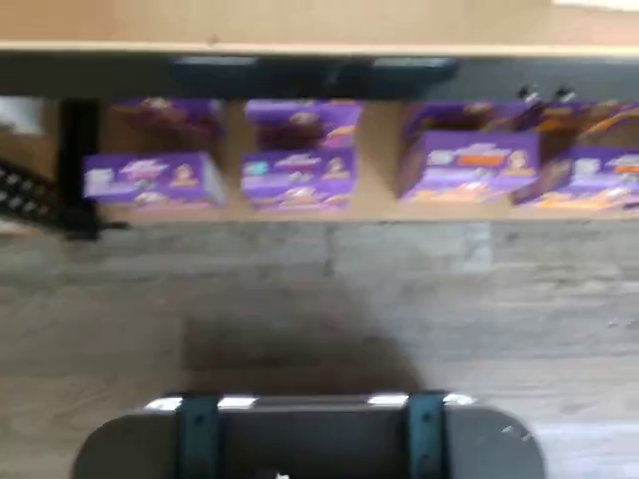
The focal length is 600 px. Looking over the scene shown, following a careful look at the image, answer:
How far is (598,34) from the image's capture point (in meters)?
0.28

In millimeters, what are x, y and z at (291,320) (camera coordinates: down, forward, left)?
(115, 983, 61)

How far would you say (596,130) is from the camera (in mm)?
911

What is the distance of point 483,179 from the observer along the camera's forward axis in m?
0.74

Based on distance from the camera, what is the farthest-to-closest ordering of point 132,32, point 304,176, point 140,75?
point 304,176 > point 140,75 > point 132,32

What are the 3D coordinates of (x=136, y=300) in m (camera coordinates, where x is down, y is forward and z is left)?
(0.082, 0.978, 0.311)

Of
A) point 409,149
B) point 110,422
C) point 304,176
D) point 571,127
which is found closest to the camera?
point 110,422

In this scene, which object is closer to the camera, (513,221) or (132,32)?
(132,32)

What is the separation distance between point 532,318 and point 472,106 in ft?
1.31

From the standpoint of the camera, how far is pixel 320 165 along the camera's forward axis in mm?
721

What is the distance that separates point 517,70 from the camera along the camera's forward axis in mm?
300

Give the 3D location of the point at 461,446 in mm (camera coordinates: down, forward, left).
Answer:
(212, 655, -145)

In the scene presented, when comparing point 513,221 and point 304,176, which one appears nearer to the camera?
point 304,176

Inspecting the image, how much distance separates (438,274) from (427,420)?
0.40 meters

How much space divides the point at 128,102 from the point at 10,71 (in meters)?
0.48

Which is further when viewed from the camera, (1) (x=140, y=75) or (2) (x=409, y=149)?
(2) (x=409, y=149)

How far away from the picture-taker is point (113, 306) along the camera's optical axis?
97.6 centimetres

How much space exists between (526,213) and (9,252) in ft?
2.71

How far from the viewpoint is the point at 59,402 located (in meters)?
0.96

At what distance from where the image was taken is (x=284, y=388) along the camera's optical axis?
3.198 ft

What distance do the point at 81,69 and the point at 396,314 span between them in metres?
0.76

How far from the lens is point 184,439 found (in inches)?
24.26

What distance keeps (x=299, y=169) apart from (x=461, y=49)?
45.3 cm
